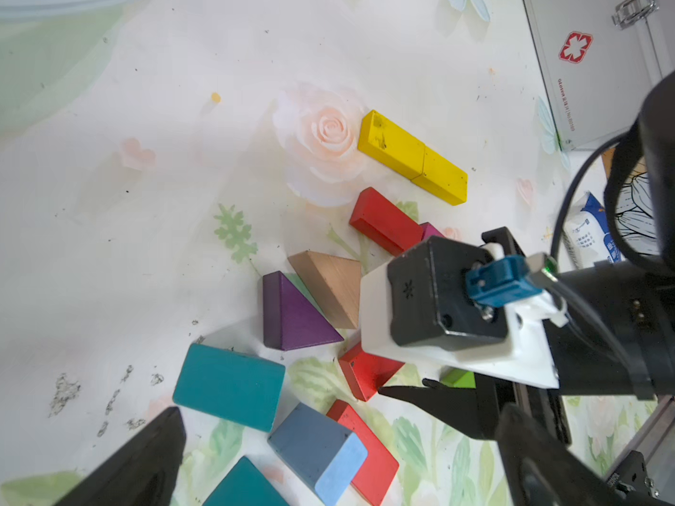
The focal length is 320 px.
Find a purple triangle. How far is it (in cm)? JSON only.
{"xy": [296, 326], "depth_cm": 18.0}
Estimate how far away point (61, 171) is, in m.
0.159
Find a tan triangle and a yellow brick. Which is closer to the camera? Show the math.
Tan triangle: at (331, 274), depth ≈ 19.9 cm
Yellow brick: at (388, 143), depth ≈ 26.4 cm
Comparison: 19.9 < 26.4
Closer to the camera: tan triangle
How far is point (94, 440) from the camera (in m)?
0.149
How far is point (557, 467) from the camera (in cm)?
7.2
